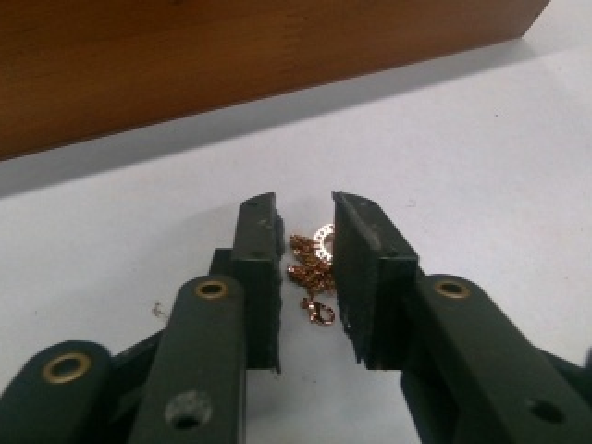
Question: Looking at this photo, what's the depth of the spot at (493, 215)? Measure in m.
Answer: 0.13 metres

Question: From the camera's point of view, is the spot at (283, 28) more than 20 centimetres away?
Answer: Nope

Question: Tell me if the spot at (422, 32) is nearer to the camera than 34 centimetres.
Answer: Yep

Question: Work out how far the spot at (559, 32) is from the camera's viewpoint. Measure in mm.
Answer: 198 millimetres

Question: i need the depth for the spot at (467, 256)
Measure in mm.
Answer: 123 millimetres

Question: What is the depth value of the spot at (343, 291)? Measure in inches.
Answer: 4 inches

